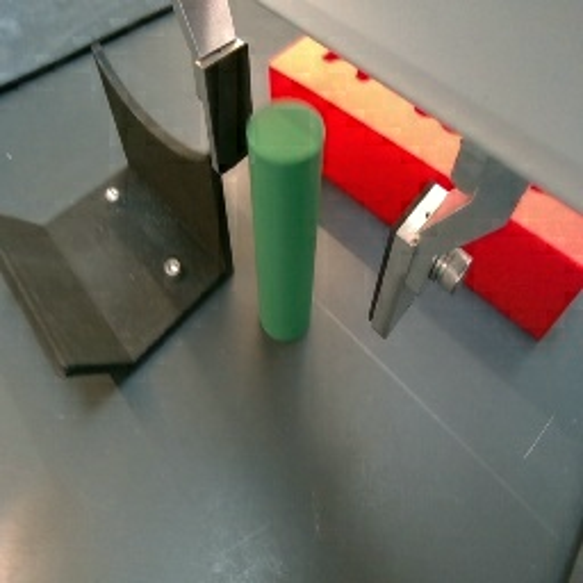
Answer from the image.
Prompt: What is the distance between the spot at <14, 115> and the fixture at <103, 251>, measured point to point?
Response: About 18.3cm.

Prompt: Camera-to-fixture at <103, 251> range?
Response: About 23.9cm.

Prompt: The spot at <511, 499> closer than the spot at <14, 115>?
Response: Yes.

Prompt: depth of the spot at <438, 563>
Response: About 16.2cm.

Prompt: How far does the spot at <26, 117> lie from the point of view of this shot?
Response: About 32.3cm.

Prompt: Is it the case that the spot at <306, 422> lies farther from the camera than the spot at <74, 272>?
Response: No.

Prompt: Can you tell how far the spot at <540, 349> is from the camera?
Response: About 21.2cm.

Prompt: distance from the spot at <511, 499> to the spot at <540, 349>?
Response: About 7.6cm.

